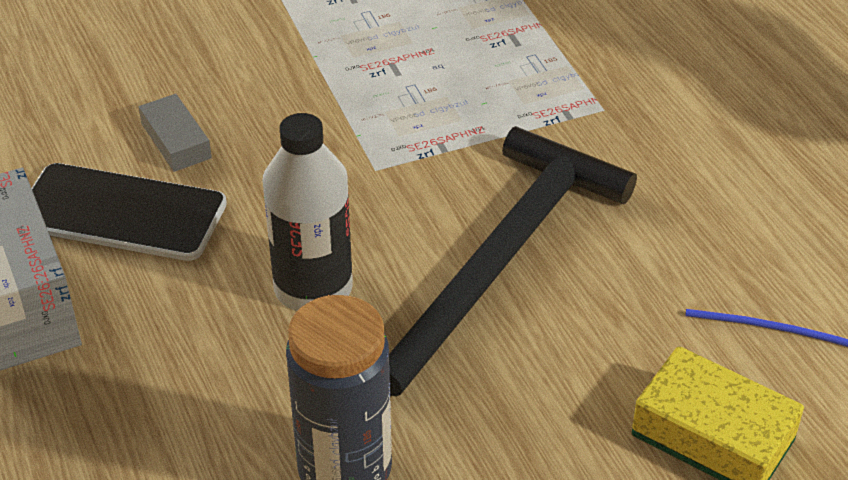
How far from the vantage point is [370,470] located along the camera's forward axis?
1002mm

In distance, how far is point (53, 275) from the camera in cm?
107.2

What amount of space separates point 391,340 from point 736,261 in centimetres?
27.9

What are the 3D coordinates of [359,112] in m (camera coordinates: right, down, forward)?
(-0.055, -0.110, 1.311)

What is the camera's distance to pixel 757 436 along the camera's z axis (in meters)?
1.015

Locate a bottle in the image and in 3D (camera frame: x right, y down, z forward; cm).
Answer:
(307, 215), at (-8.2, -1.7, 107.4)

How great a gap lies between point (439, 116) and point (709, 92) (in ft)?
0.780

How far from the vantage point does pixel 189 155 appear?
4.118ft

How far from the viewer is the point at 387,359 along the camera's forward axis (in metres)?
0.953

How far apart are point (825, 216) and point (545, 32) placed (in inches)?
12.61

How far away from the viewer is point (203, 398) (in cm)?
108.8

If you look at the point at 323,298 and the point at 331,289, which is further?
the point at 331,289

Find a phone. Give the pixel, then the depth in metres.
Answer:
(127, 211), 1.213 metres

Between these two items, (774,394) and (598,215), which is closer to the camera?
(774,394)

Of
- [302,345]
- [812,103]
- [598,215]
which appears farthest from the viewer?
[812,103]

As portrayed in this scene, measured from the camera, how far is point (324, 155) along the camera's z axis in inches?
42.06

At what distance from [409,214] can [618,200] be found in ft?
0.550

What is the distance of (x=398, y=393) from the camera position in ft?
3.545

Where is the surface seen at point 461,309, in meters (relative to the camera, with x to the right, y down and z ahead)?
(0.028, 0.051, 1.122)
